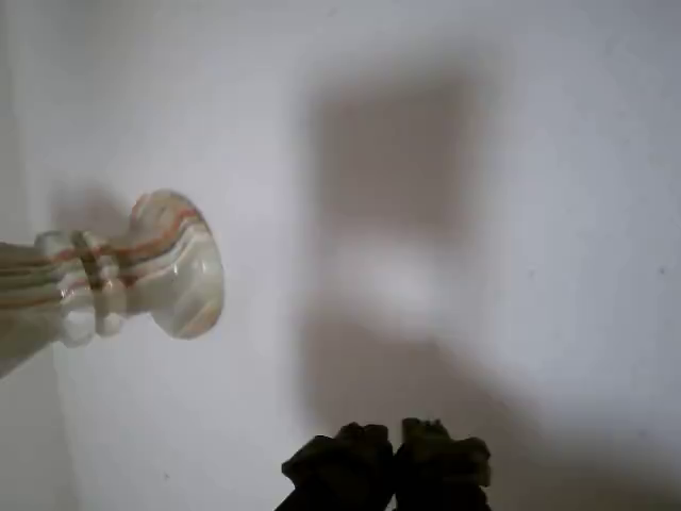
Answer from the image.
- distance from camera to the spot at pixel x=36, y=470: 42.2 centimeters
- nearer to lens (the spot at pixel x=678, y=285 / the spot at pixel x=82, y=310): the spot at pixel x=678, y=285
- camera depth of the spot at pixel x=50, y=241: 12.4 centimeters
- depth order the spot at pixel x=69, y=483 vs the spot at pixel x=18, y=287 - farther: the spot at pixel x=69, y=483
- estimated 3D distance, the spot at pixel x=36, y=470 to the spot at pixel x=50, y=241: 44.0 centimeters
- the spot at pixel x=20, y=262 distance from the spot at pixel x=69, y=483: 46.1 centimeters
